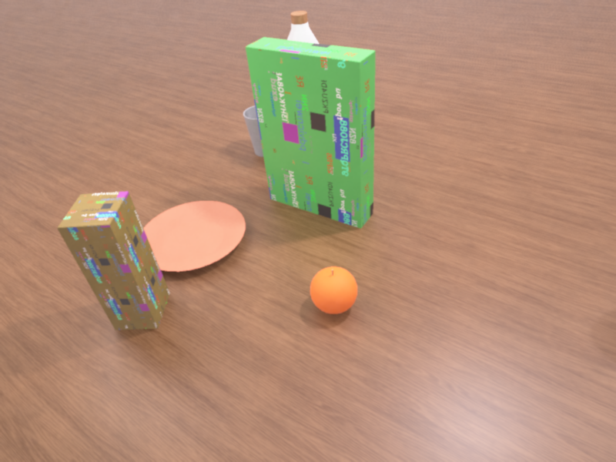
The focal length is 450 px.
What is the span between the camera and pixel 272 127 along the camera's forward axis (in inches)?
31.16

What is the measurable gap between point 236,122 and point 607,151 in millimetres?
868

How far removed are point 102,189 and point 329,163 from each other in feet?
1.787

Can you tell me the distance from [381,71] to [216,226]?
824mm

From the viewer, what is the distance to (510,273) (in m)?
0.705

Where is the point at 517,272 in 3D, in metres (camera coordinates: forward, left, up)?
(0.705, -0.329, -0.066)

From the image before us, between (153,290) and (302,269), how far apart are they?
0.237 meters

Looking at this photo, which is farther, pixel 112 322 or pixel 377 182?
pixel 377 182

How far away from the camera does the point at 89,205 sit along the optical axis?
0.585 m

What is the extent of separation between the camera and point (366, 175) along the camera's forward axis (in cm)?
76.4

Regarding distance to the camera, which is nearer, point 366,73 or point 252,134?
point 366,73

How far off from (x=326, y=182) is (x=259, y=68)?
221mm

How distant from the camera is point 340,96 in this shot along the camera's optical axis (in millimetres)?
675

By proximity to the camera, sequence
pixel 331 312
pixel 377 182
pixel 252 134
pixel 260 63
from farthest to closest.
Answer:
pixel 252 134 > pixel 377 182 > pixel 260 63 > pixel 331 312

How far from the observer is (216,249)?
800mm

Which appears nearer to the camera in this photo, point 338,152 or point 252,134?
point 338,152

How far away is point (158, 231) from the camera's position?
2.769 ft

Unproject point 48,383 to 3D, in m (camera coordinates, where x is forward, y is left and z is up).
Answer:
(0.619, 0.358, -0.211)

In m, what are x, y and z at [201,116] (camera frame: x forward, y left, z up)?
(1.244, 0.296, 0.317)

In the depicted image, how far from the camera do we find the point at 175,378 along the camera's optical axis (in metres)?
0.609

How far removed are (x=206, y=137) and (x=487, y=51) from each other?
953 millimetres

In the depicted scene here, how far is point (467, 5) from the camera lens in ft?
6.109

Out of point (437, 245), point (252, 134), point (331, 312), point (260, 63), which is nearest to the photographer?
point (331, 312)
